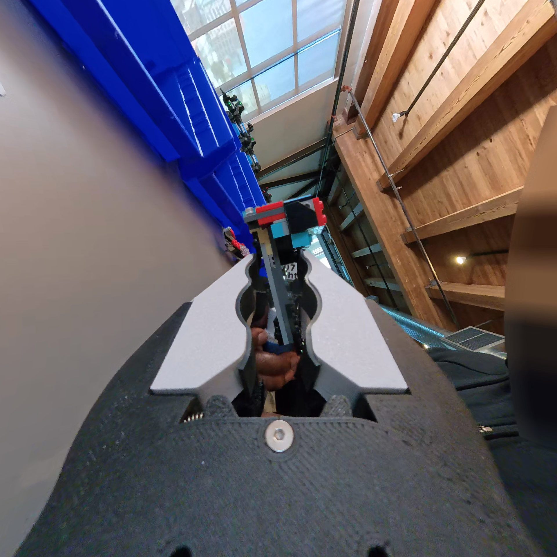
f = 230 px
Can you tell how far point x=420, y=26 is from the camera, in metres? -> 2.772
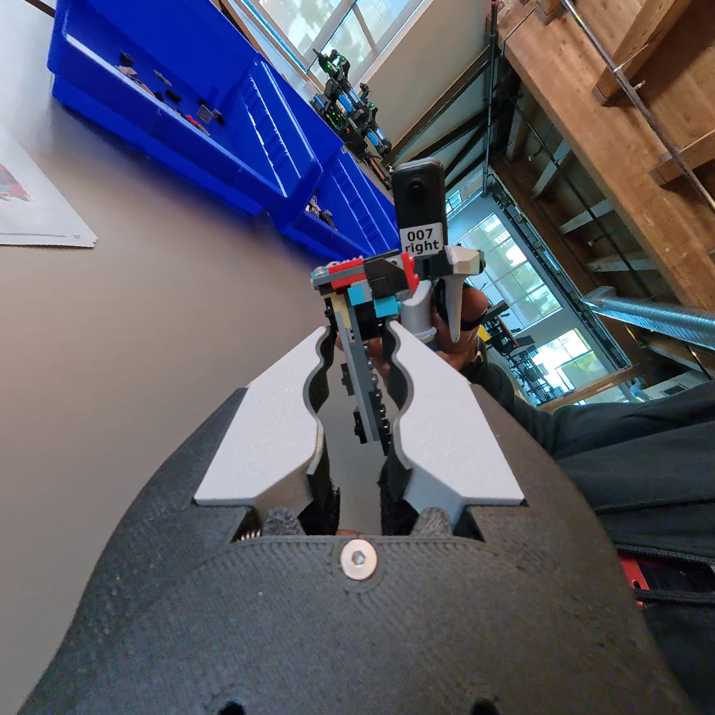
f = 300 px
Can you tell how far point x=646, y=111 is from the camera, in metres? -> 2.782
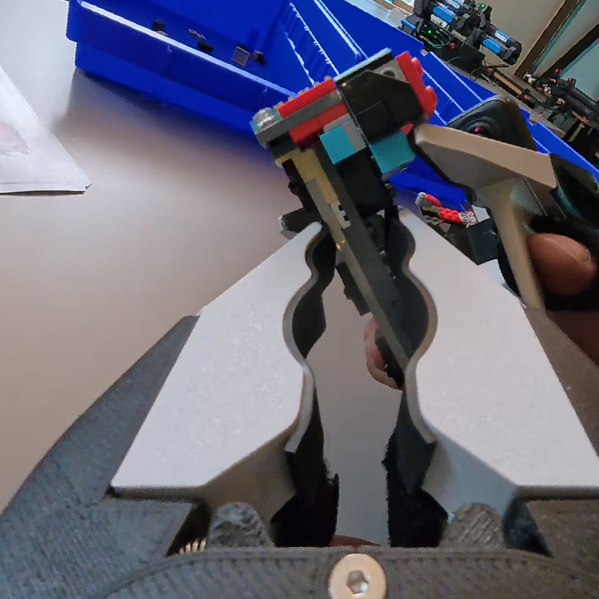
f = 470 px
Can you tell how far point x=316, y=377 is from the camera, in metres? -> 0.252
